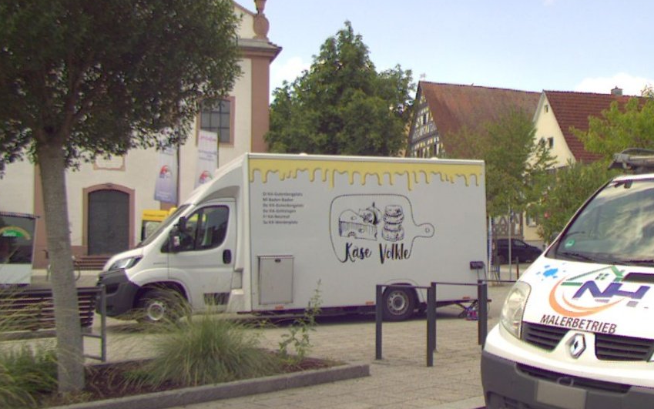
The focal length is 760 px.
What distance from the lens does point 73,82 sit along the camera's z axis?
24.6ft

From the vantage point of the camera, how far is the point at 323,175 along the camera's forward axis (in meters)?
12.9

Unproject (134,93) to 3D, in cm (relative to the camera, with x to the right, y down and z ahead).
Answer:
(-159, -88, 653)

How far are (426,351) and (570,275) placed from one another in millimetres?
3481

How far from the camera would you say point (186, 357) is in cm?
709

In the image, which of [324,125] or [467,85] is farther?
[467,85]

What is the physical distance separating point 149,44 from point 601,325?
162 inches

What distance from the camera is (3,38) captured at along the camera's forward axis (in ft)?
18.6

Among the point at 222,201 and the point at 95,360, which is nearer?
the point at 95,360

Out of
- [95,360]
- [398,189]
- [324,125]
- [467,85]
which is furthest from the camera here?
[467,85]

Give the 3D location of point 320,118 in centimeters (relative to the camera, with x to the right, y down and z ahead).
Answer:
(-25, -430, 4023)

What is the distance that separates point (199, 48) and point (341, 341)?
4.87 m

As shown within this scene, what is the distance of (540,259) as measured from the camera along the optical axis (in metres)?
5.39

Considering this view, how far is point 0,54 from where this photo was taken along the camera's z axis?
19.4 ft

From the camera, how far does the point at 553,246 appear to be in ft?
18.3

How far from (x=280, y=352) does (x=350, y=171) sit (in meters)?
5.37

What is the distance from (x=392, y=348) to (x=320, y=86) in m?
31.9

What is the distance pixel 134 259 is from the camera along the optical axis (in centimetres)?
1214

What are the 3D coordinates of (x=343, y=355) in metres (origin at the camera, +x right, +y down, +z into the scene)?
(0.21, 1.65, 8.62)

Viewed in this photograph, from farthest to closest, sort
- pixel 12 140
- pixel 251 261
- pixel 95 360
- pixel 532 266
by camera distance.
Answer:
1. pixel 251 261
2. pixel 95 360
3. pixel 12 140
4. pixel 532 266

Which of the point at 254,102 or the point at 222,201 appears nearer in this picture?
the point at 222,201

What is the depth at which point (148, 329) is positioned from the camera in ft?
22.9

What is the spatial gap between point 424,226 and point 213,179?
3764mm
